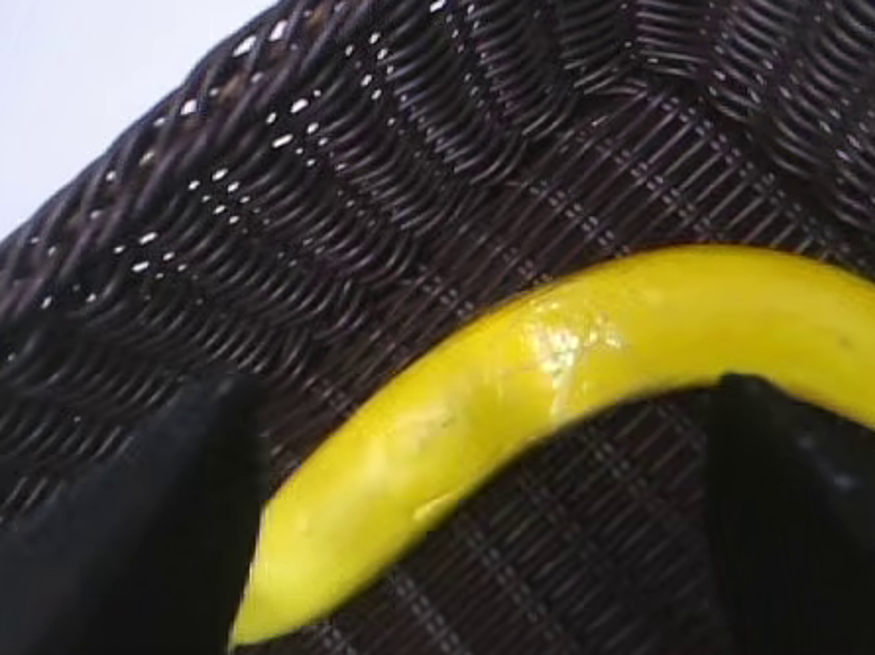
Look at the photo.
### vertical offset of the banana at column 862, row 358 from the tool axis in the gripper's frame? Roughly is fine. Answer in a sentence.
The TCP, moving up or down in the gripper's own frame to center on the banana at column 862, row 358, needs to go 4 cm down.

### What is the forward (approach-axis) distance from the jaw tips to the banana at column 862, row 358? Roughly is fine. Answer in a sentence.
Depth-wise, along the approach, the banana at column 862, row 358 lies in front of the fingers by 9 cm.

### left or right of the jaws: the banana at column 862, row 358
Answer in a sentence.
To bring the tool in line with the banana at column 862, row 358, nudge it right.

